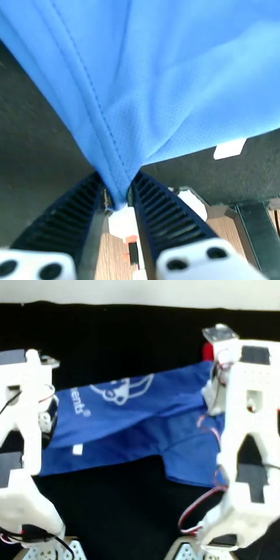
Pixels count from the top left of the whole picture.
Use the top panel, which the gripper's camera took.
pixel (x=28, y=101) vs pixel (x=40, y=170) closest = pixel (x=28, y=101)
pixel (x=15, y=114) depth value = 174mm
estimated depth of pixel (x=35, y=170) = 212mm
